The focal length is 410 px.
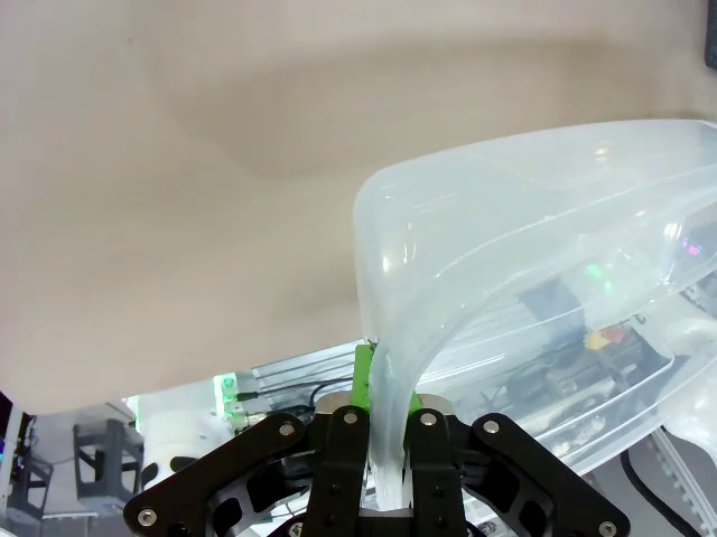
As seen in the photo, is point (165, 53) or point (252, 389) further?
point (252, 389)

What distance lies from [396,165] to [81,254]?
0.273m

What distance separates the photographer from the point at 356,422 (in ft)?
0.349

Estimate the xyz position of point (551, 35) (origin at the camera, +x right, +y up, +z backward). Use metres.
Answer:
(0.163, 0.202, -0.273)

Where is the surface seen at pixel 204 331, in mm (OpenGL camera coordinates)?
(-150, -56, -374)

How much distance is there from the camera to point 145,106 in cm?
23.3

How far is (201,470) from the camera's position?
0.087 meters

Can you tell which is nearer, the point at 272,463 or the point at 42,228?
the point at 272,463

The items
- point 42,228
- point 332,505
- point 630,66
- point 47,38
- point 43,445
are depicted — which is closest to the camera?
point 332,505

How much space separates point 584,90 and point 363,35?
221 millimetres

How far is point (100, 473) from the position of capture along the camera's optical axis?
1616 mm

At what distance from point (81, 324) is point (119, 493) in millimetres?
1867

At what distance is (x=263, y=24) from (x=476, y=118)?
0.184 meters

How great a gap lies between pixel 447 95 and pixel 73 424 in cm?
231.1

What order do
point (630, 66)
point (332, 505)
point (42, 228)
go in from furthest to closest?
point (630, 66)
point (42, 228)
point (332, 505)

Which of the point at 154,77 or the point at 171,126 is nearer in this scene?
the point at 154,77

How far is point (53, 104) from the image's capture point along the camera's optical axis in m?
0.206

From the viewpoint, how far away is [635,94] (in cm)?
33.0

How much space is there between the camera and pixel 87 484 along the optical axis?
154.7cm

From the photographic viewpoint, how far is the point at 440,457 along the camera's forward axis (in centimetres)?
9.3

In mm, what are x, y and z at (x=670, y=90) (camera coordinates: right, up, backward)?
(364, 215, -337)

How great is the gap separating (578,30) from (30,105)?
44.0 cm

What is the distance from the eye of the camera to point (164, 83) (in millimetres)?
228
